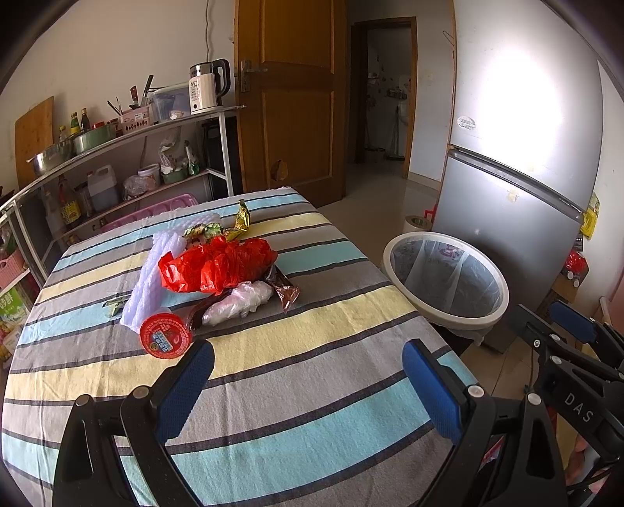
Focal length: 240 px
**Question:** How far does the wooden door seen at (289, 97) sit from the gold wrapper seen at (242, 220)?
A. 111.1 cm
B. 405.9 cm
C. 212.3 cm
D. 775.7 cm
**Answer:** A

**Question:** please estimate depth for the brown wrapper seen at (287, 292)
A. 14.4 cm
B. 9.0 cm
C. 23.0 cm
**Answer:** C

**Question:** camera distance: the bin seen at (447, 282) less than the red plastic bag seen at (218, 265)?
A. No
B. Yes
**Answer:** A

**Question:** Distance of the striped tablecloth seen at (312, 351) from camera < 10 cm?
A. No
B. Yes
**Answer:** A

**Question:** hey which is further back, the spot at (374, 110) or the wooden door seen at (289, 97)
A. the wooden door seen at (289, 97)
B. the spot at (374, 110)
**Answer:** B

**Question:** How far does the red round lid seen at (166, 337) lie from the point of view of this shot?
A. 4.3 cm
B. 17.6 cm
C. 8.7 cm
**Answer:** B

